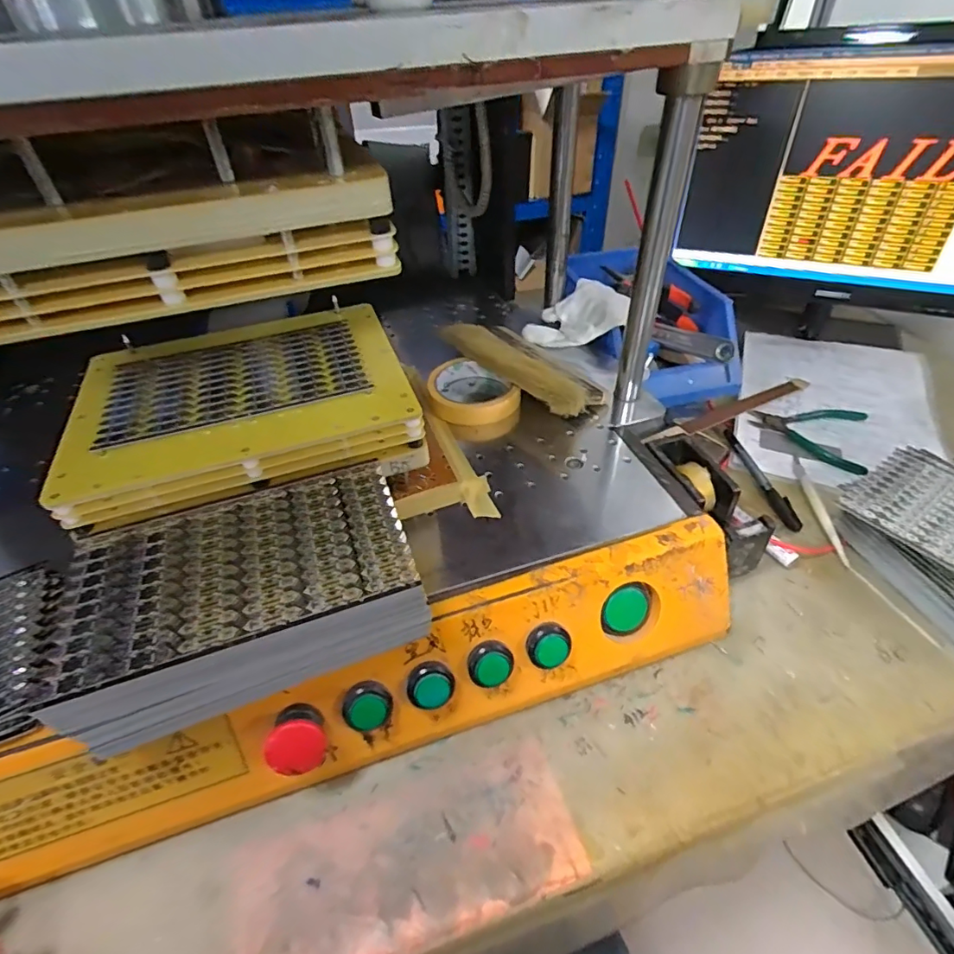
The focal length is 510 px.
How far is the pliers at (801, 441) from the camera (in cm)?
59.2
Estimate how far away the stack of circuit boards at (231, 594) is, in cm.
31.8
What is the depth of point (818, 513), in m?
0.508
